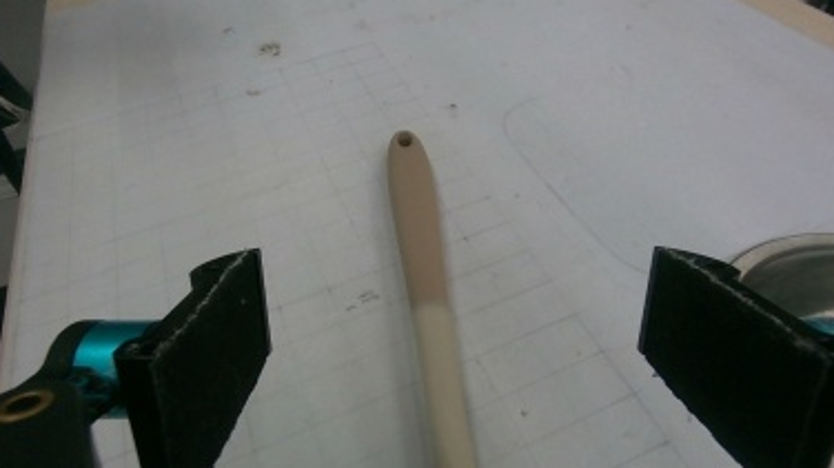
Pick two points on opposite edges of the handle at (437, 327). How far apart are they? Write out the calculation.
Real size ≈ 1.8 cm
Opposite edges: (414, 331), (456, 325)
Size in pixels = √((456 − 414)² + (331 − 325)²) = 42 px
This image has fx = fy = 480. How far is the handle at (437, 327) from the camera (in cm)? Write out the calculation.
Distance from the camera = focal length × real size / size in pixels = 480 × 1.8 / 42 = 20.6 cm
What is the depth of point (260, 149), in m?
0.291
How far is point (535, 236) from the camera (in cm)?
23.6
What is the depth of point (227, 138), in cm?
30.0
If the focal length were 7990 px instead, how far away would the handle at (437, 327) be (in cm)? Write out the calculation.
Distance from the camera = focal length × real size / size in pixels = 7990 × 1.8 / 42 = 342.4 cm
